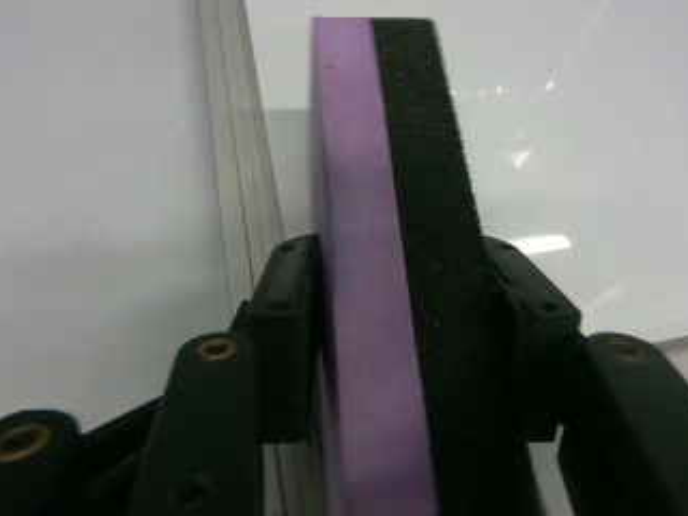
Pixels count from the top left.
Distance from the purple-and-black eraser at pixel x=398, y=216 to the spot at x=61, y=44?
15.9 centimetres
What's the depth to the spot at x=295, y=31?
17.8 centimetres
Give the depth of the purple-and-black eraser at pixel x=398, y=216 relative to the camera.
8.8 centimetres
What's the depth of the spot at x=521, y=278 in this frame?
8.3 centimetres
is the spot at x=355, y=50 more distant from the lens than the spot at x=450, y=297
yes
